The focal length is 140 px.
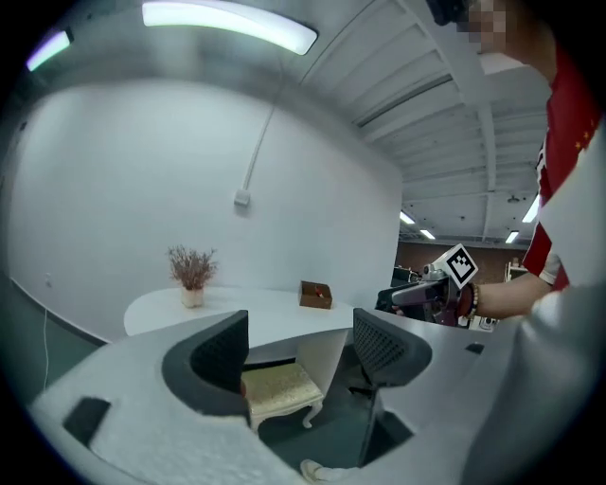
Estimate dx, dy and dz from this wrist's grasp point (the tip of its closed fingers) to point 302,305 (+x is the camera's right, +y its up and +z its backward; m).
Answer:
(-0.010, -0.342, -0.707)

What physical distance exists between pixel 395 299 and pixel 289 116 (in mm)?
1451

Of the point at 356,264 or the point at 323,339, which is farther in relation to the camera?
the point at 356,264

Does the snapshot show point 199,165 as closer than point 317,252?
Yes

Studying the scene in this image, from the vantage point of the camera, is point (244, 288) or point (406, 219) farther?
point (406, 219)

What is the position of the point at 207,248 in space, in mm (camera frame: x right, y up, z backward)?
(-606, -55, -813)

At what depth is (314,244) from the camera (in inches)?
46.27

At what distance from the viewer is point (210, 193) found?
802mm

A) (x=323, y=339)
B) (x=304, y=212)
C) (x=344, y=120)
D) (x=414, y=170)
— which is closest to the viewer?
(x=323, y=339)

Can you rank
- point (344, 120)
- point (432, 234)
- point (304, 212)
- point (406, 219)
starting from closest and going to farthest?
point (304, 212) < point (344, 120) < point (406, 219) < point (432, 234)

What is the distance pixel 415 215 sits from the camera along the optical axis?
3.555 m

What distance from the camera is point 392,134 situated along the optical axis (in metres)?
1.372

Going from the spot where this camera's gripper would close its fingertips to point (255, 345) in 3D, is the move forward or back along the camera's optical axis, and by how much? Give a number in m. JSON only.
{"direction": "forward", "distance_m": 0.295}

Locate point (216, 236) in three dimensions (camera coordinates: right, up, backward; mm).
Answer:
(-554, 24, -835)

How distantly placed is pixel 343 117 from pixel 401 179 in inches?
50.84

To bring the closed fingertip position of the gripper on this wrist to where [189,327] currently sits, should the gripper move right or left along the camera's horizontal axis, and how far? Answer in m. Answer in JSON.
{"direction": "left", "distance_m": 0.062}

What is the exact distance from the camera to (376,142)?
61.82 inches

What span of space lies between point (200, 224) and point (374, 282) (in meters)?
1.831

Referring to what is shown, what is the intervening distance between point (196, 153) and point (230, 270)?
32.22 inches

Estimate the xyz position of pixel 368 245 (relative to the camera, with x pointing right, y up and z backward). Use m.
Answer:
(0.733, -0.063, -1.503)

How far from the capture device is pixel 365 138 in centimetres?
136.1

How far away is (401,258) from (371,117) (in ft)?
17.570

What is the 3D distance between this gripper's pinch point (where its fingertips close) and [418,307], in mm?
292

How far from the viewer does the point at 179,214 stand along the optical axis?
0.718 meters

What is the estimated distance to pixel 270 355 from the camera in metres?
0.999

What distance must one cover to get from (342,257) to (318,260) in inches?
10.63

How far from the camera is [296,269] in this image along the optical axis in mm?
1109
